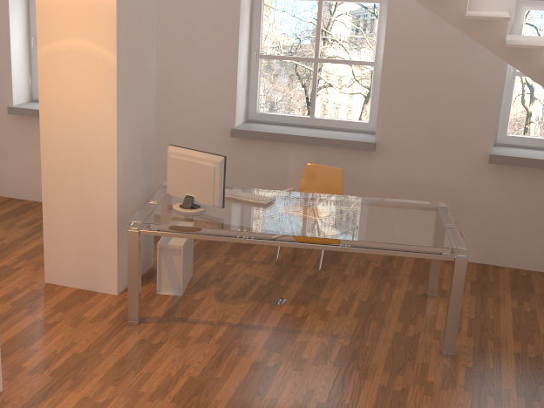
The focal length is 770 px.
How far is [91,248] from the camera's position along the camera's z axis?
5786 mm

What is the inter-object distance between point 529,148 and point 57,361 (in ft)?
14.7

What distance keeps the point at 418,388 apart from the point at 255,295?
5.41 ft

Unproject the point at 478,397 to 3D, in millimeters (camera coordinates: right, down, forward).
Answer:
(1233, 1160, 4733)

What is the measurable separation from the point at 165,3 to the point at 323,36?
94.2 inches

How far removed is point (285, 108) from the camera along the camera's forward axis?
30.4 ft

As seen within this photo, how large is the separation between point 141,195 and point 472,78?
115 inches

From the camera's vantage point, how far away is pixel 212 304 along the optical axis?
5.78 m

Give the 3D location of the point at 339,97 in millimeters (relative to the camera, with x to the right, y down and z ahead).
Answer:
(777, -1238, 9071)

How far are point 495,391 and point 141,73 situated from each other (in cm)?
330

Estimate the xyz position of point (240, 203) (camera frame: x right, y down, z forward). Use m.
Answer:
(-0.24, 0.00, 5.75)

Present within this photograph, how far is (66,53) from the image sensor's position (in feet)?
17.8

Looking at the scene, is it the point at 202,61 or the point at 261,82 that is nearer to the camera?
the point at 202,61

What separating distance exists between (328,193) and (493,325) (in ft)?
5.75

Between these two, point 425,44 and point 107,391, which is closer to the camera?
point 107,391

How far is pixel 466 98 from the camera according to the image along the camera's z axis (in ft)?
21.9

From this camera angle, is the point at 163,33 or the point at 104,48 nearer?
the point at 104,48

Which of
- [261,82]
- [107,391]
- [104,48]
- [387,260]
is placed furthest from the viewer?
[261,82]

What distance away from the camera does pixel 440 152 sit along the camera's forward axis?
6.85m

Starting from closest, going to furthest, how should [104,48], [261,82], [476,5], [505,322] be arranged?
[104,48] → [505,322] → [476,5] → [261,82]

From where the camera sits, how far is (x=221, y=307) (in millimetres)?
5741

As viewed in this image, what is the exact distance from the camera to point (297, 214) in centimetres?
555

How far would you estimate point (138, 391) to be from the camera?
4502mm
